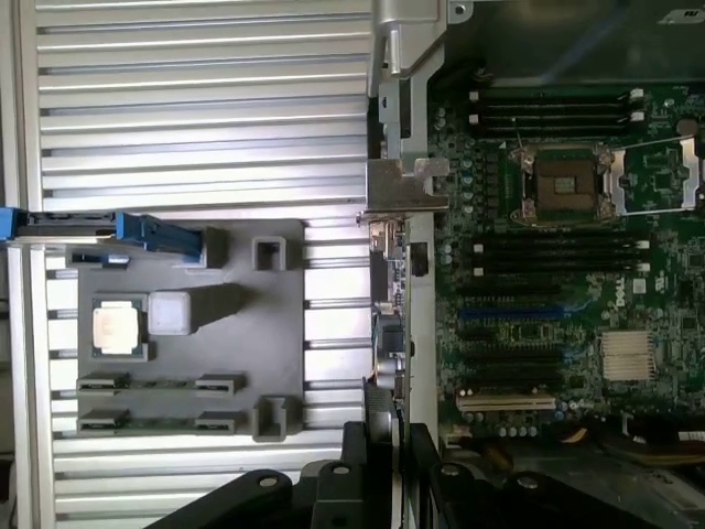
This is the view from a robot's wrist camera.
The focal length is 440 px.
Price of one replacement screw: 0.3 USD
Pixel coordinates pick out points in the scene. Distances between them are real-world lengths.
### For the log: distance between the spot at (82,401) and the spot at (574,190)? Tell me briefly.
Close to 508 mm.

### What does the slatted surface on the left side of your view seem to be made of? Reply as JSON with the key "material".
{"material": "metal"}

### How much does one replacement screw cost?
One replacement screw costs 0.3 USD.

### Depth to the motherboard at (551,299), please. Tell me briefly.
399 mm from the camera.

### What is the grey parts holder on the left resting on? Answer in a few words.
A slatted silvery surface

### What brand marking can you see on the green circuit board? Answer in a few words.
The word DELL

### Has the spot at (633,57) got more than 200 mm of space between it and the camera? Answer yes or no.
Yes.

